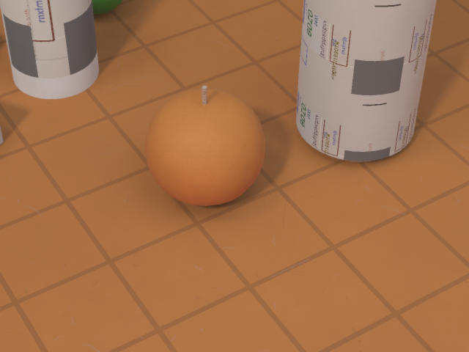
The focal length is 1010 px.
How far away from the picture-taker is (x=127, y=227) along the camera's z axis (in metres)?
0.504

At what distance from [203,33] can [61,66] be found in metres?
0.104

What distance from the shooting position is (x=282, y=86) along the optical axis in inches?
23.18

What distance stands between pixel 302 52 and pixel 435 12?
0.165 m

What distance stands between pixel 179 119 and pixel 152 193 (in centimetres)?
5.5

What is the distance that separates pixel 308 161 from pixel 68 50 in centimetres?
14.7

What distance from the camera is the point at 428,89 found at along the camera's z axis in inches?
23.13

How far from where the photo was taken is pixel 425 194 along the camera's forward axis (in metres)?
0.523

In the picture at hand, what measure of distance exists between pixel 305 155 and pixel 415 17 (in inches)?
4.10

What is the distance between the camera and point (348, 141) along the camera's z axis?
524 mm

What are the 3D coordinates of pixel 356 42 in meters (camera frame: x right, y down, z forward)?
(0.058, -0.064, 0.482)

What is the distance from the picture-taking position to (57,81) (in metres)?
0.570

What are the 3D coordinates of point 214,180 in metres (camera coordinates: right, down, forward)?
(-0.010, 0.002, 0.483)

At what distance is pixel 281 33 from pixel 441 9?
10.8 centimetres

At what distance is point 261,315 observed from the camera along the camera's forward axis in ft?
1.523

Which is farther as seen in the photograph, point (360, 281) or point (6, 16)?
point (6, 16)

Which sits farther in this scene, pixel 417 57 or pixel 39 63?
pixel 39 63

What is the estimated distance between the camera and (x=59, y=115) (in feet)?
1.862

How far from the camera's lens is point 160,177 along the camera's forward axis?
0.493 m

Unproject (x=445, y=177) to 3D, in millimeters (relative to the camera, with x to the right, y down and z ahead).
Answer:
(112, 1, 533)
